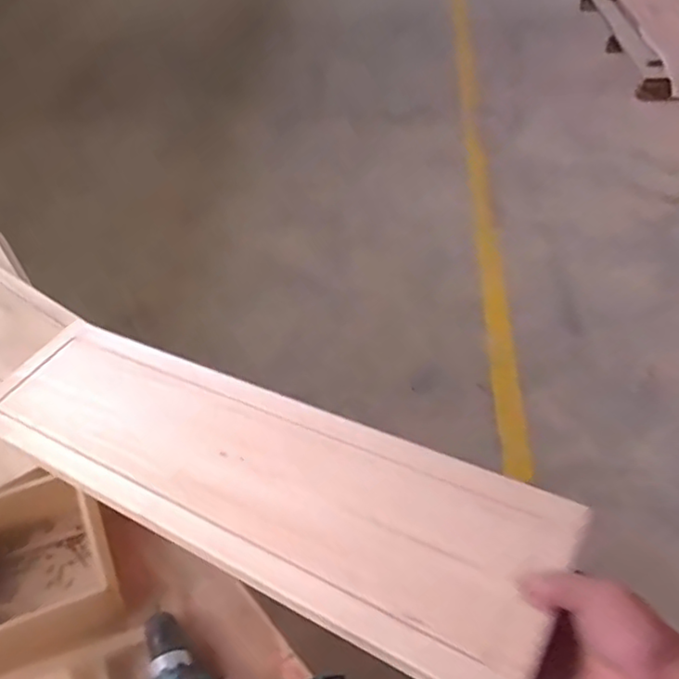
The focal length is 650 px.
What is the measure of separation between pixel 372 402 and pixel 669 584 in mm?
882

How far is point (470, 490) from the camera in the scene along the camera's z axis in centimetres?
54.3

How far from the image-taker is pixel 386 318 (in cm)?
212.8

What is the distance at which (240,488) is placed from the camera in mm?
558

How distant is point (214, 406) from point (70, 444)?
5.79 inches

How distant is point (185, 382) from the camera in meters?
0.665

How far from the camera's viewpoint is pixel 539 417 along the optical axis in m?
1.978

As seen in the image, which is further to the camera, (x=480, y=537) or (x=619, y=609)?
(x=480, y=537)

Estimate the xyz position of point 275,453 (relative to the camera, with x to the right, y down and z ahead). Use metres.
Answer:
(-0.061, 0.104, 0.586)

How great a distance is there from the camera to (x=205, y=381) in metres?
0.665

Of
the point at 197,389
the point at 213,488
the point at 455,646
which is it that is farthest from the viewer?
the point at 197,389

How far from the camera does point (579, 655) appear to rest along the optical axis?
458 millimetres

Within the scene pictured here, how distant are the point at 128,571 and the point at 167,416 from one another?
0.186m

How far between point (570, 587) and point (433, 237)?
172.4 cm

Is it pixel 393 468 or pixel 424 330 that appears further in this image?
pixel 424 330

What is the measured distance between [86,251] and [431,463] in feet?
7.570

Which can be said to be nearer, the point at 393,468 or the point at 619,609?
the point at 619,609

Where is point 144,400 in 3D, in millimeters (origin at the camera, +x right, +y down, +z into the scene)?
(-202, 64, 650)

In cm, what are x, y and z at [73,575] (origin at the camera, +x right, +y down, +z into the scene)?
(-32.3, 28.8, 74.6)

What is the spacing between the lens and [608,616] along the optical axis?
449 millimetres

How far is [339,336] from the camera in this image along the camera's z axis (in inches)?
85.90

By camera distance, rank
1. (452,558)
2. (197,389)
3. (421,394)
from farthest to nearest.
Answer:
(421,394) > (197,389) > (452,558)

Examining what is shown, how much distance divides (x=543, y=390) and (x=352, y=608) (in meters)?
1.664
